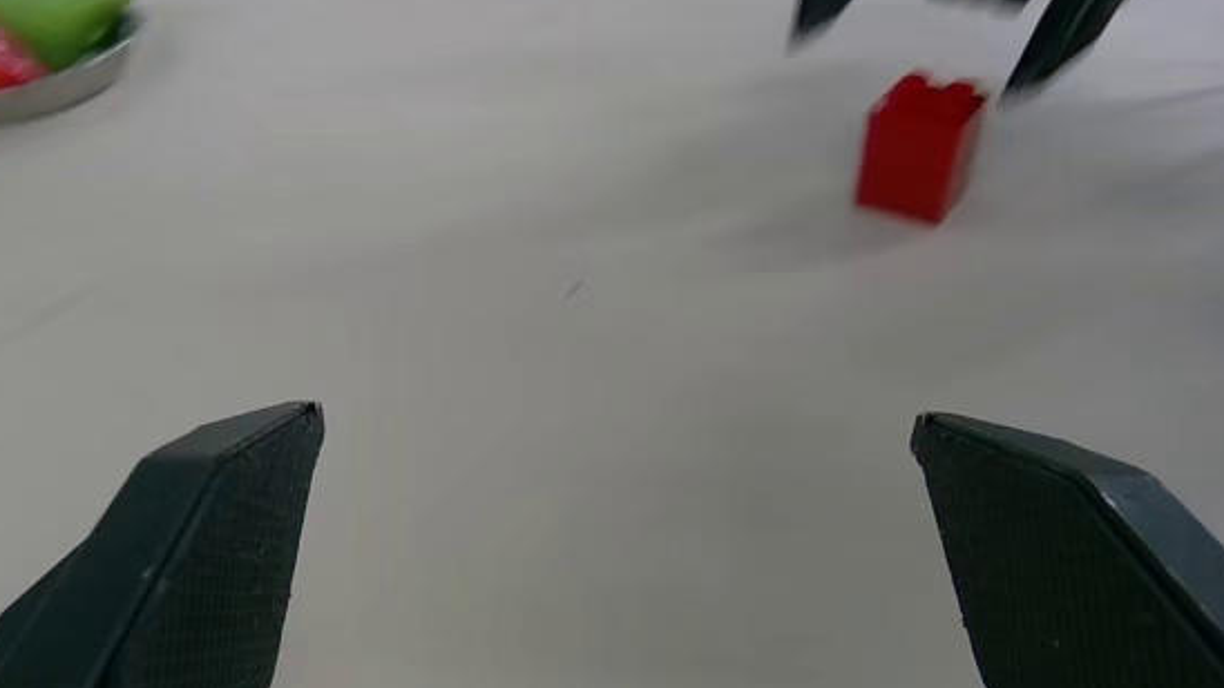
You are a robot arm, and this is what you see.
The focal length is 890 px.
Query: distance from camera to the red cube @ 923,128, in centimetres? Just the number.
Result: 30
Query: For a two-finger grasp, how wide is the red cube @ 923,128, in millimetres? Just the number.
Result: 36
